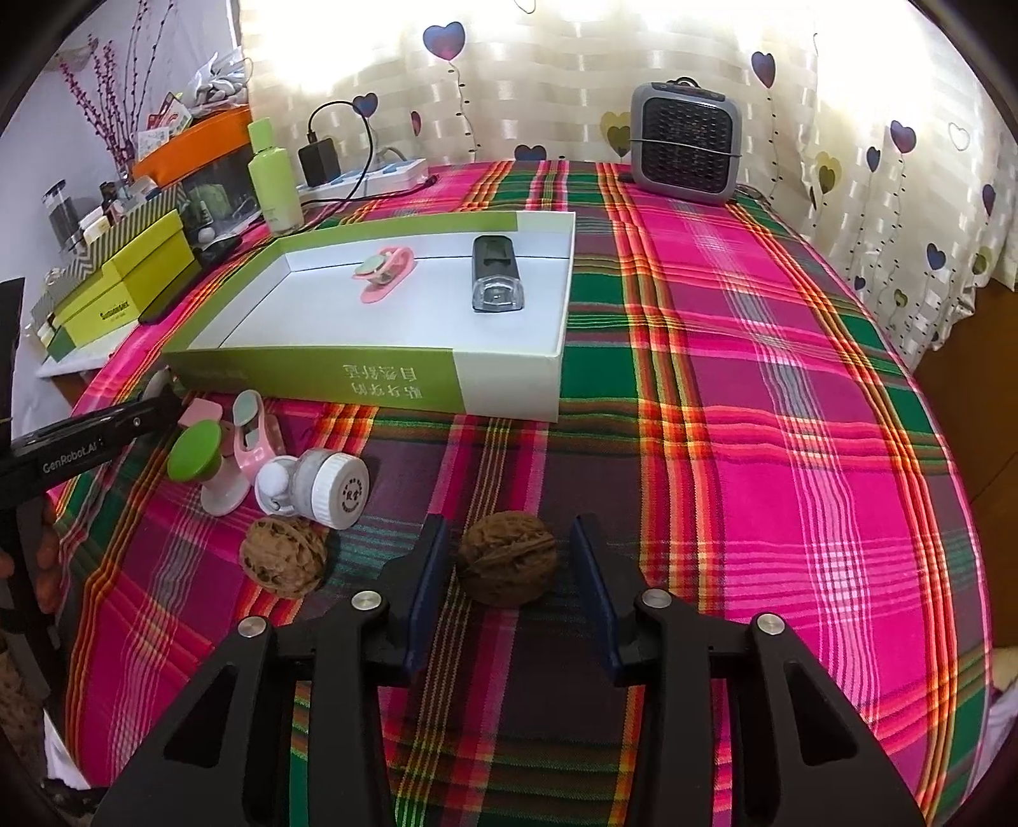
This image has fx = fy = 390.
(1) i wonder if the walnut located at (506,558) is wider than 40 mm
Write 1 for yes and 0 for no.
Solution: 0
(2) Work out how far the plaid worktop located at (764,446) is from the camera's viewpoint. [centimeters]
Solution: About 13.8 cm.
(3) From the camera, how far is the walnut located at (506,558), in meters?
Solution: The camera is 0.103 m from the walnut located at (506,558).
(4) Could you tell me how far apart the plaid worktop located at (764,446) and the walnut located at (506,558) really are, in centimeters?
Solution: I get 11.7 cm.
